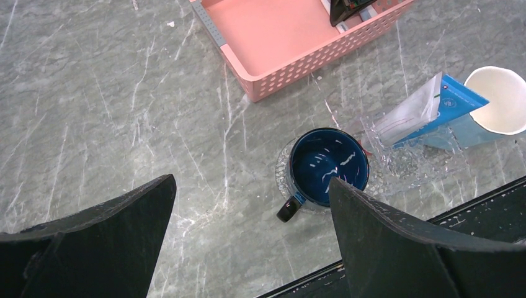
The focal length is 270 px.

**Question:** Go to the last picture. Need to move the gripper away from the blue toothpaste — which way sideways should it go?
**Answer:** left

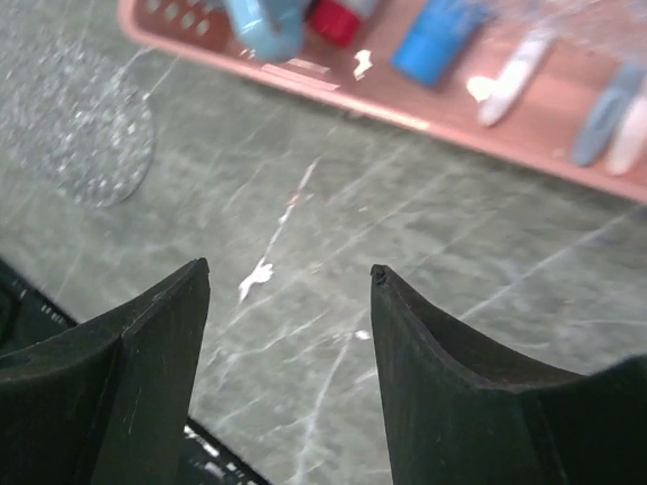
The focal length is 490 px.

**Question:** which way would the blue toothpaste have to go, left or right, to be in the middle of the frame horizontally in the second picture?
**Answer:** left

